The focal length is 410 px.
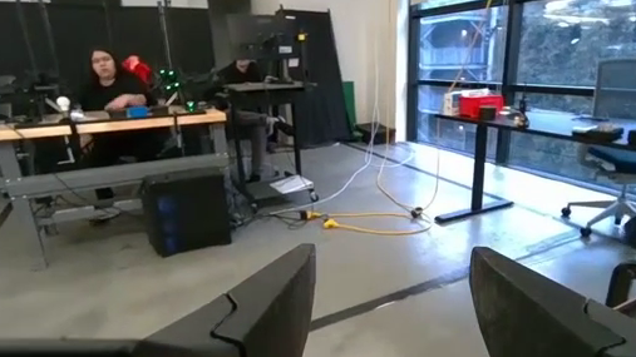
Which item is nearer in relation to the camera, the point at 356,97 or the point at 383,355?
the point at 383,355

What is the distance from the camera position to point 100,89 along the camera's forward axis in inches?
122.01

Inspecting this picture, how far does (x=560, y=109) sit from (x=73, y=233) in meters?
4.15

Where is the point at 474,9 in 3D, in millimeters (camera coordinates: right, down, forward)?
(1685, -1815, 4260)

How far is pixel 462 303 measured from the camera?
1.94 metres

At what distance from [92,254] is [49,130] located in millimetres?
829

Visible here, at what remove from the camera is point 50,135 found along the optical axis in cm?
233.5

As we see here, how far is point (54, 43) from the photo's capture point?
348.9cm

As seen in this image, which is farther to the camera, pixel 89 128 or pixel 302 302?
pixel 89 128

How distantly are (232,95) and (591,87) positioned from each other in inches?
118.69

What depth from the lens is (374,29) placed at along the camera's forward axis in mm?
5161

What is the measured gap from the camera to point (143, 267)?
248.8 centimetres

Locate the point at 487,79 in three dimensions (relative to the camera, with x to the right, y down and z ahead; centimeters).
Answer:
(182.3, -106.5, 424.4)

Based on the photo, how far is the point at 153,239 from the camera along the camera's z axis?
260.2 centimetres

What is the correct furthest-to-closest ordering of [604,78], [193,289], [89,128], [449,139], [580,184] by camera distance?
[449,139] > [580,184] > [604,78] > [89,128] > [193,289]

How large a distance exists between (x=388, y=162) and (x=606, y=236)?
7.695 ft

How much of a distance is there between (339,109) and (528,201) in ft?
9.27

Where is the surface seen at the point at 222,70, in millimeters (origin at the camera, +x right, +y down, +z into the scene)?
(-720, -824, 3214)

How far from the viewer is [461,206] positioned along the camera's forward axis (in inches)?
124.57

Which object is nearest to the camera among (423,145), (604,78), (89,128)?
(89,128)

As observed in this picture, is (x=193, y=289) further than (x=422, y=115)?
No

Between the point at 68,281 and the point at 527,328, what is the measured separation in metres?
2.79

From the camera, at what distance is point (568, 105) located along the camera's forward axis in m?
3.49
